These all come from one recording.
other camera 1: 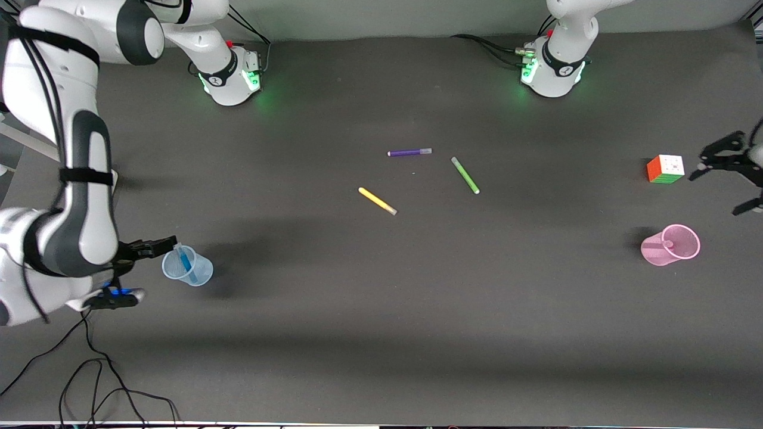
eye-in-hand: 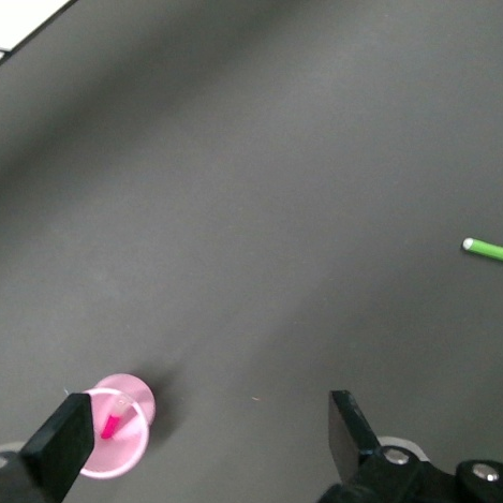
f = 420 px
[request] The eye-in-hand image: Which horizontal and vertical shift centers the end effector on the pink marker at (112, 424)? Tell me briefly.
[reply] About 0.139 m to the left and 0.157 m down.
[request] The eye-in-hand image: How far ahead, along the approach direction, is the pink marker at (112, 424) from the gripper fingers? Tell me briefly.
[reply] 0.310 m more.
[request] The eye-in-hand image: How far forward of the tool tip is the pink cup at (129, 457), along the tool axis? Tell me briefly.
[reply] 0.256 m or so.
